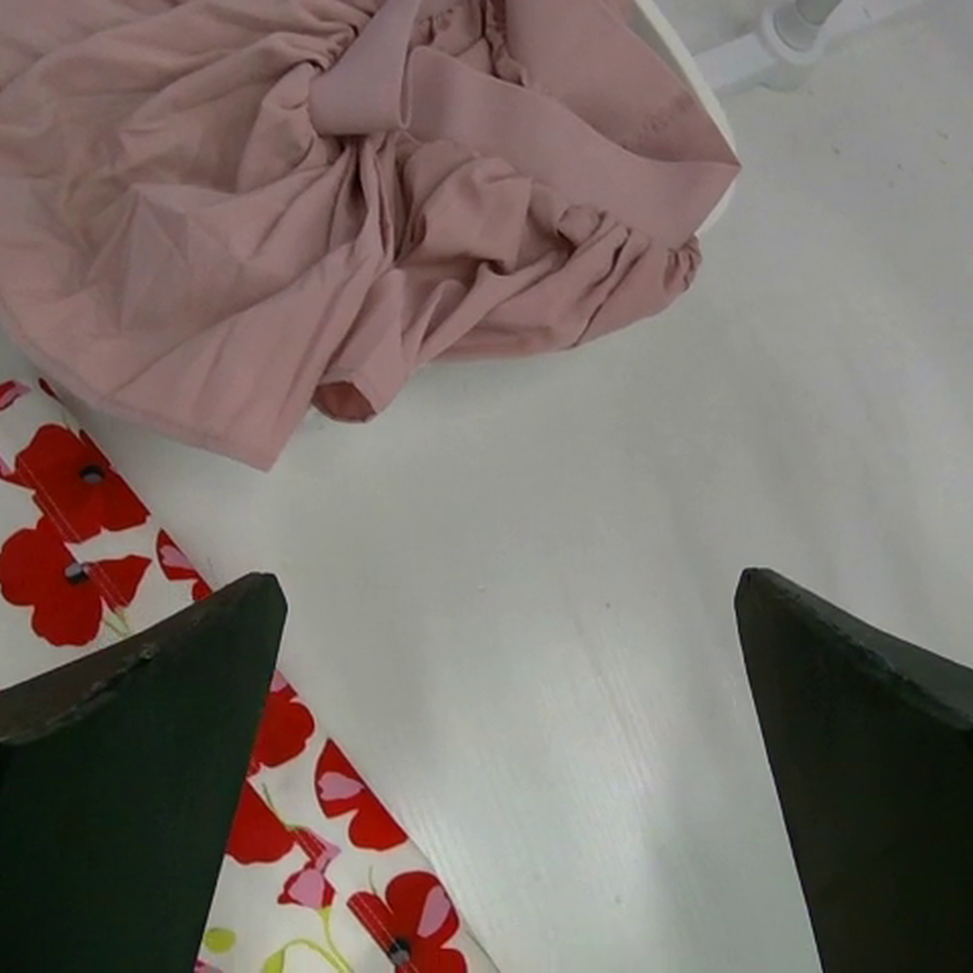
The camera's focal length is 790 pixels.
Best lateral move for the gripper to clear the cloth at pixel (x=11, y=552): right.
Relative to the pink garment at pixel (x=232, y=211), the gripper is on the right.
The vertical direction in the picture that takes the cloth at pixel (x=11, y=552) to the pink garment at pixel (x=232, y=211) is up.
